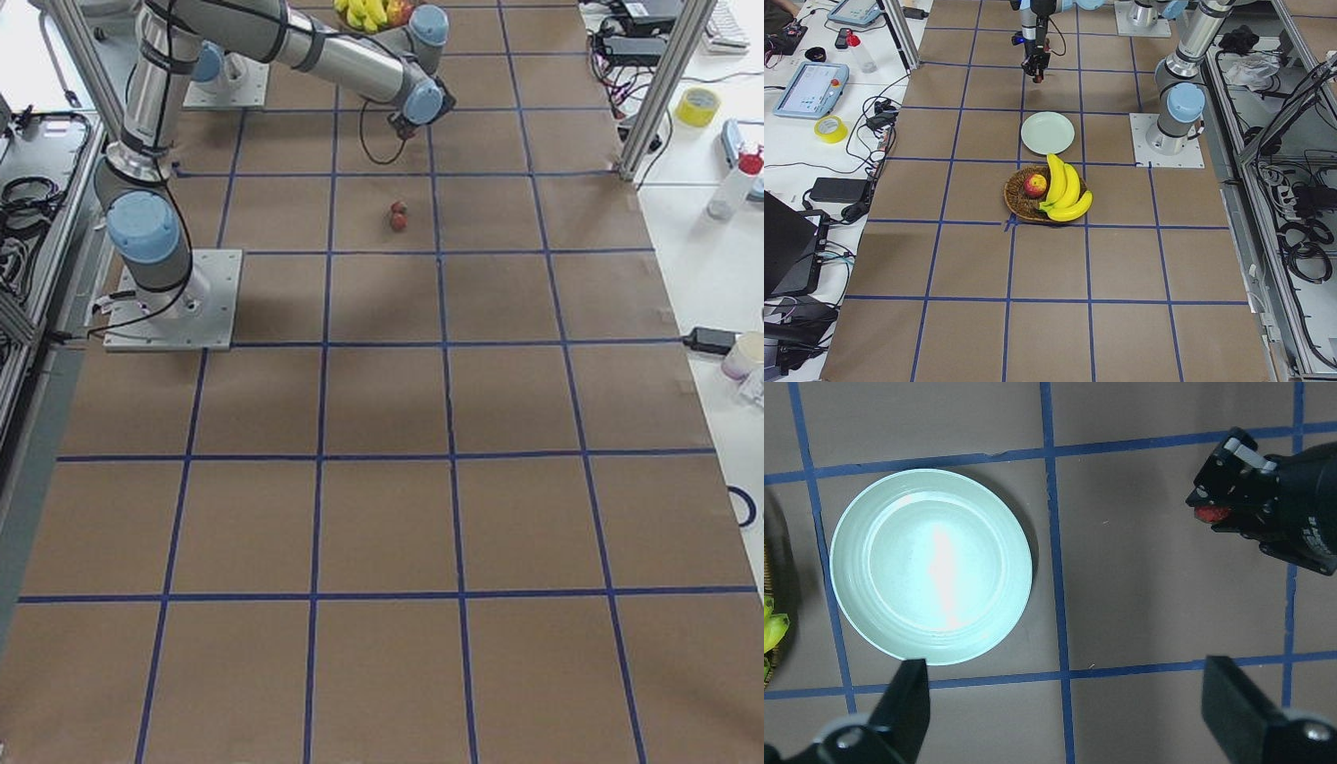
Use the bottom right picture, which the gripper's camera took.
which one closer to gripper, the held strawberry seen at 1214,513 or the plate seen at 932,647?
Closer one's the held strawberry.
